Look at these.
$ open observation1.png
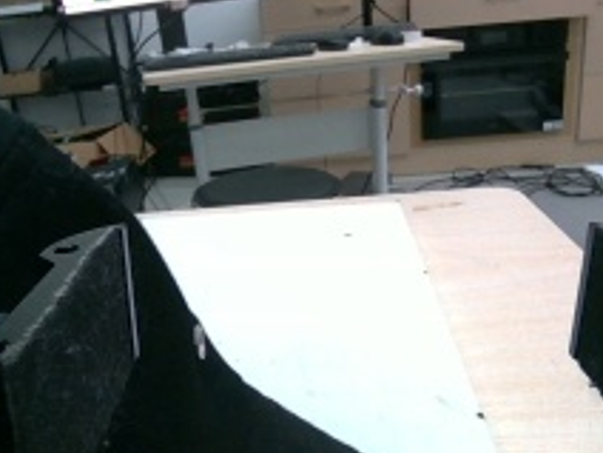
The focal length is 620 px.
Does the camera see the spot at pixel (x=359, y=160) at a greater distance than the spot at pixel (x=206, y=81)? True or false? true
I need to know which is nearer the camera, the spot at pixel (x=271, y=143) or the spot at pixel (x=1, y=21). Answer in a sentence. I'd say the spot at pixel (x=271, y=143).
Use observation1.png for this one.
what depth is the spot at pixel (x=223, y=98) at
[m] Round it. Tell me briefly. 2.7 meters or so.
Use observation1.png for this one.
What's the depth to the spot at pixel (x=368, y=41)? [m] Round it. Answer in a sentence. I'd estimate 1.7 meters.
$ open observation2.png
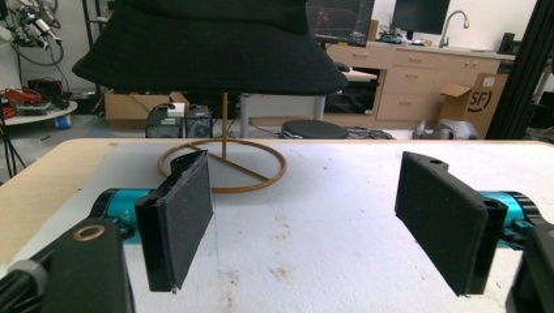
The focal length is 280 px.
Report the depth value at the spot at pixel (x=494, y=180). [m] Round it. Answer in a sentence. It's roughly 0.4 meters from the lens.
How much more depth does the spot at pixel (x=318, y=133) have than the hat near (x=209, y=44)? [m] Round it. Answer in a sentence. The spot at pixel (x=318, y=133) sits 1.1 meters further back.
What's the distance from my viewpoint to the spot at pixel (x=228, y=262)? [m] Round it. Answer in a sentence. The camera is 0.2 meters from the spot at pixel (x=228, y=262).
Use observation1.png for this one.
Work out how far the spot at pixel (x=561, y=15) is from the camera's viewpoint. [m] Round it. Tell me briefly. Close to 2.5 meters.
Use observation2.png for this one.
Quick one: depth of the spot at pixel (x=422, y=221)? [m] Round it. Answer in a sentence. The depth is 0.1 meters.
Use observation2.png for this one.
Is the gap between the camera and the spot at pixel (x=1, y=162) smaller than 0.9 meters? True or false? false
